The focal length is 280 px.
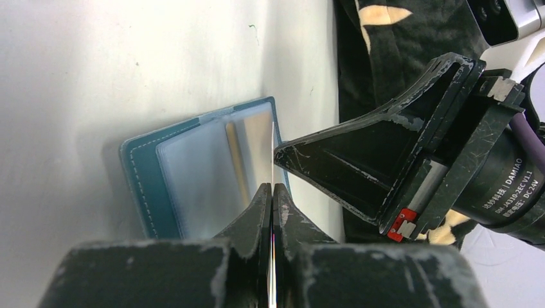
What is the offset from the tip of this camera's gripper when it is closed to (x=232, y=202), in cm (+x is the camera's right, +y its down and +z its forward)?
(-2.6, 1.1, 2.5)

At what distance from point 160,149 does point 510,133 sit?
173mm

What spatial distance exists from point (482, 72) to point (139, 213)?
18.3cm

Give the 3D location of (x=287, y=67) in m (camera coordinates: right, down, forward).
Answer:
(0.011, -0.089, 0.281)

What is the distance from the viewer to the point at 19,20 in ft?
0.301

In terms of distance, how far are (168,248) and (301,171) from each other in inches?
6.21

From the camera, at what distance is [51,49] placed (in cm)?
9.9

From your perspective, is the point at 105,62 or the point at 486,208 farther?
the point at 486,208

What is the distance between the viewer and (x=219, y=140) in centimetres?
16.5

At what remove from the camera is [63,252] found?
100 mm

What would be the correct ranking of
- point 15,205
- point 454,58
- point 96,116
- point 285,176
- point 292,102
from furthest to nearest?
point 292,102
point 285,176
point 454,58
point 96,116
point 15,205

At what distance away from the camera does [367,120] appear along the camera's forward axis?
0.162 m

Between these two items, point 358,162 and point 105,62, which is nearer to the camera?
point 105,62

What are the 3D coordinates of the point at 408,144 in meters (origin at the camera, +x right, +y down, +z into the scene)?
(0.075, -0.006, 0.159)

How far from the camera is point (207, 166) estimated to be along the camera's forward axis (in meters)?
0.154

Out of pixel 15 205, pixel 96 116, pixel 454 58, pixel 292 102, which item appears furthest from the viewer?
pixel 292 102

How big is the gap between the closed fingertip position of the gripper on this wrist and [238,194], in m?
0.039

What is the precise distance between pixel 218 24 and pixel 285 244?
0.163m

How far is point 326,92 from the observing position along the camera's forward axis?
1.297 feet

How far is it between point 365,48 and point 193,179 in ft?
1.227

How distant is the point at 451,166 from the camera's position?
0.443 ft

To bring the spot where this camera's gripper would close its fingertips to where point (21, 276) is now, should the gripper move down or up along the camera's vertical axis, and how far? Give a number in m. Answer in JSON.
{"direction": "down", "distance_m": 0.021}

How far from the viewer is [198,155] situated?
148 mm

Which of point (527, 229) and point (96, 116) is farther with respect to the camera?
point (527, 229)

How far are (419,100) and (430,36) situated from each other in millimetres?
298

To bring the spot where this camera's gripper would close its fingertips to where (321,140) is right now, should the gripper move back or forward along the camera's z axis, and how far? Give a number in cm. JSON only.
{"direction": "forward", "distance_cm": 2.9}

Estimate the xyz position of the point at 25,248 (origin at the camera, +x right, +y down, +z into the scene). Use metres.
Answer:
(-0.083, 0.031, 0.091)
